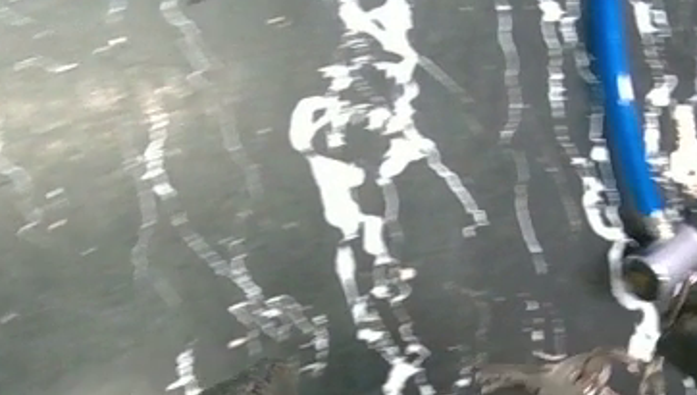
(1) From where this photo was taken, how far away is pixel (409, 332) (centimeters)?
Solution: 32.2 cm
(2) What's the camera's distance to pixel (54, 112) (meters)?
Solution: 0.268 m
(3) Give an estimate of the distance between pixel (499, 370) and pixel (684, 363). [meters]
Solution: 0.186 m
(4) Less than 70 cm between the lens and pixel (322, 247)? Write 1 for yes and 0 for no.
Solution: 1
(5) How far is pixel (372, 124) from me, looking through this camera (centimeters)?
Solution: 32.2 cm
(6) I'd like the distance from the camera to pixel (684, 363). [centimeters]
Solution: 16.1 cm
